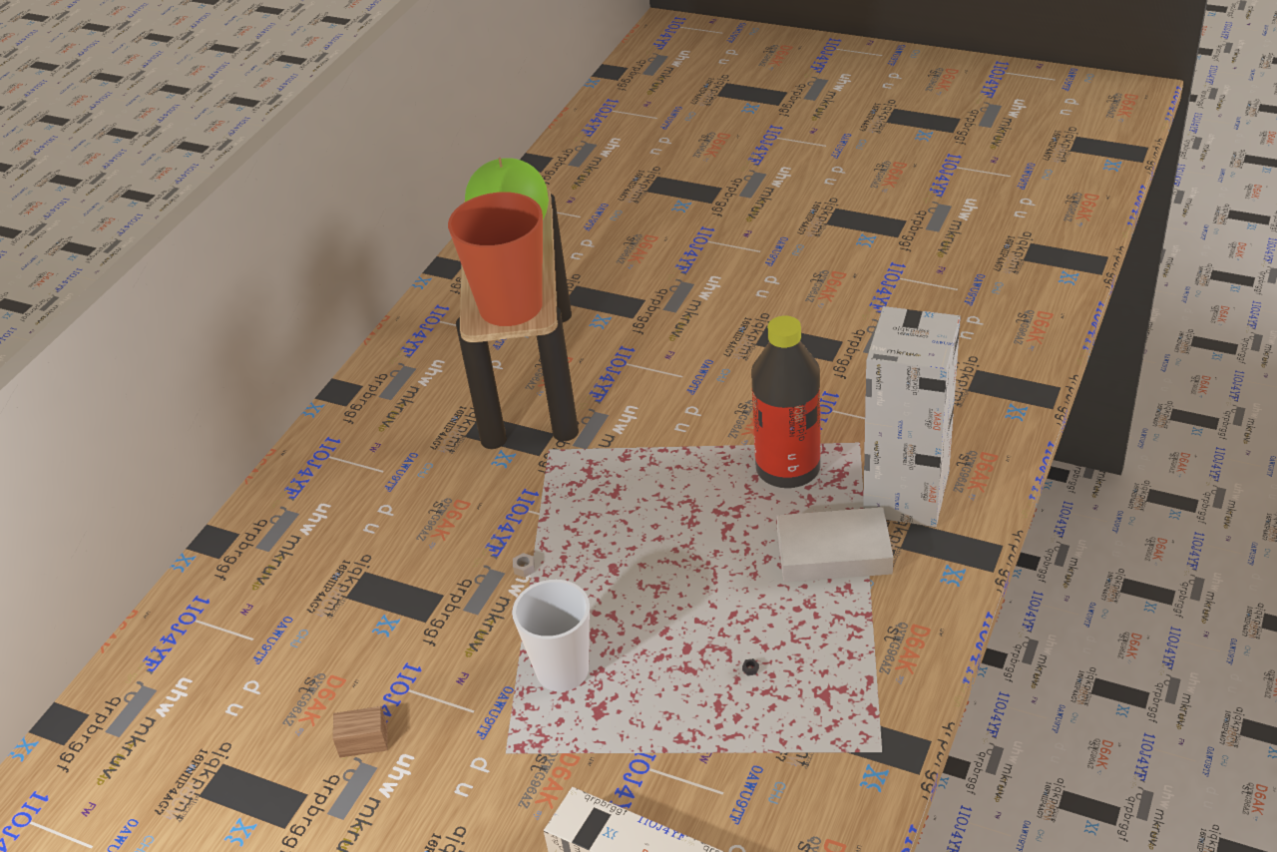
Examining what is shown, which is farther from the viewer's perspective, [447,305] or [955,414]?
[447,305]

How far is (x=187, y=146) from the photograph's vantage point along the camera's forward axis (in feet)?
11.285

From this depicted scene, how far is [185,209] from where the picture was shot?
4.632 ft

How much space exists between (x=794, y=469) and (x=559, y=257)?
1.221ft

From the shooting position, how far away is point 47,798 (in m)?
1.307

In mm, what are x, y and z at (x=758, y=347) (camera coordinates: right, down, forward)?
(130, -84, 1662)

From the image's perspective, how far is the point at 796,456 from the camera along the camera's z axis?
1.474 meters

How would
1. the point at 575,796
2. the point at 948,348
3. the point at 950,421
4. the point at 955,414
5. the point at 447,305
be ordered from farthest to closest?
the point at 447,305 → the point at 955,414 → the point at 950,421 → the point at 948,348 → the point at 575,796

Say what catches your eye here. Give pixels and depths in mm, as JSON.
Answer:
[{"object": "nut", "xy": [522, 561], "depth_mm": 1455}, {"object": "cup", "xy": [504, 266], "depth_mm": 1412}]

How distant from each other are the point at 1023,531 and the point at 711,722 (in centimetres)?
35.9

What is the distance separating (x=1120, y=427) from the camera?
7.851ft

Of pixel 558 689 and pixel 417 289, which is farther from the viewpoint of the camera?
pixel 417 289

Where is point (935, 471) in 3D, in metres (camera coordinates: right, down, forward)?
(0.269, 0.041, 1.398)

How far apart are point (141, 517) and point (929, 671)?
0.733 metres

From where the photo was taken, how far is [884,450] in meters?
1.400

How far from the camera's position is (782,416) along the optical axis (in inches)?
56.62

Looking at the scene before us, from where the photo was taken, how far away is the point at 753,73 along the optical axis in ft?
6.835

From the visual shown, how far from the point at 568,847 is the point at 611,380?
0.582 metres
